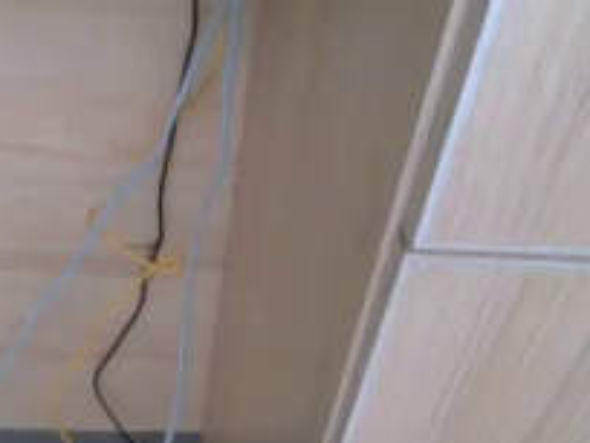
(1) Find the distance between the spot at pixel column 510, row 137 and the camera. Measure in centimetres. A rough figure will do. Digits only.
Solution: 38
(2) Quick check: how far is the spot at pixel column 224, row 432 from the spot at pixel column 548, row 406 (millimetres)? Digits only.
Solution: 526
